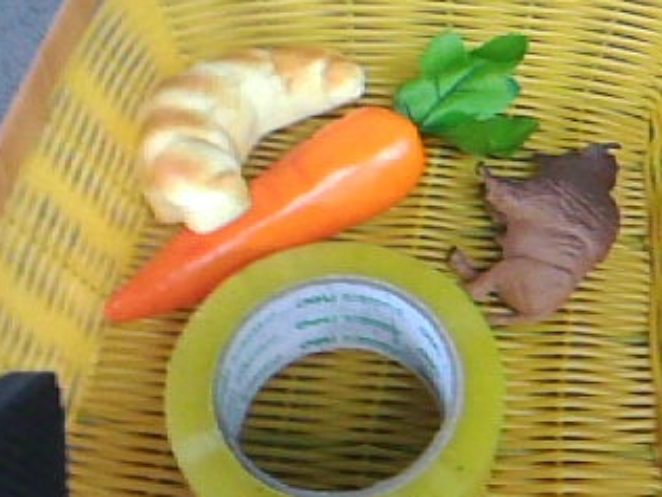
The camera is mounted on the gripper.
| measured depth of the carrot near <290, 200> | 409 mm. |
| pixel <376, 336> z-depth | 383 mm. |
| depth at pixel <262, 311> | 364 mm. |
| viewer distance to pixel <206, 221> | 383 mm. |
